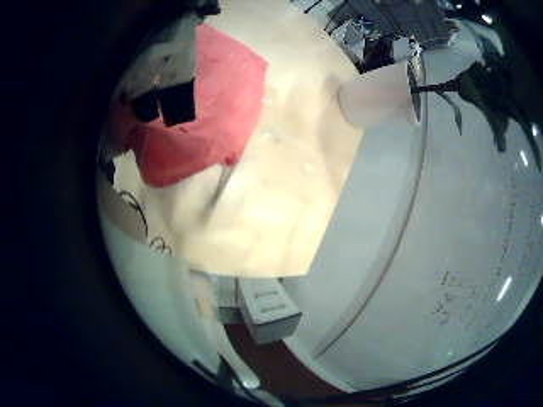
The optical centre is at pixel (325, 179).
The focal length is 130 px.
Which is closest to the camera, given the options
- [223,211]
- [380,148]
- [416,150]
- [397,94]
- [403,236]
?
[223,211]

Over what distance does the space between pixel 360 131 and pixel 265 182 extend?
37.2cm

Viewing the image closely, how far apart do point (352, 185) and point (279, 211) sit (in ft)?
2.297

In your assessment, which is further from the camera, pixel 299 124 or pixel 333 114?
pixel 333 114

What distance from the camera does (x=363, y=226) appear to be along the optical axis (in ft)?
2.505

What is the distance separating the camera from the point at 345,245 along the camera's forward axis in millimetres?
795

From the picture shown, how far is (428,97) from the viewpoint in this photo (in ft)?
2.302

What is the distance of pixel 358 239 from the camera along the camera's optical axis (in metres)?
0.752

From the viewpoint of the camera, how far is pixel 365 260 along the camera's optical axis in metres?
0.676

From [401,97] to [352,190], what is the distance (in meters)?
0.731

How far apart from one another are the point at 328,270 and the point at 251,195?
33.60 inches

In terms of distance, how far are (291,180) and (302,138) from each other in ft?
0.354

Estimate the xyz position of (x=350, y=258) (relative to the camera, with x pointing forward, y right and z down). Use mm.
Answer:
(738, 159, 518)

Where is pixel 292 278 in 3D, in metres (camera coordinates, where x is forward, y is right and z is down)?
(0.963, -0.308, 0.922)

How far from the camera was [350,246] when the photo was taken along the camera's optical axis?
77.1 centimetres

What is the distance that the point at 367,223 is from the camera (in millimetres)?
759

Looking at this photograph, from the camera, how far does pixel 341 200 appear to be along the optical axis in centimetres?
93.3

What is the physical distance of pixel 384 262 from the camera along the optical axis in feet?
1.995

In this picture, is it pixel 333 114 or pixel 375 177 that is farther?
pixel 375 177

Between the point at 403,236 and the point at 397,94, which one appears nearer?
the point at 397,94

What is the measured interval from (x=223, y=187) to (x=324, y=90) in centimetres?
35.0

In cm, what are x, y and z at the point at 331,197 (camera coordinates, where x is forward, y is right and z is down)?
(40.4, 1.8, 5.9)

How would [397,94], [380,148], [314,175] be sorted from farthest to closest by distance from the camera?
[380,148]
[314,175]
[397,94]
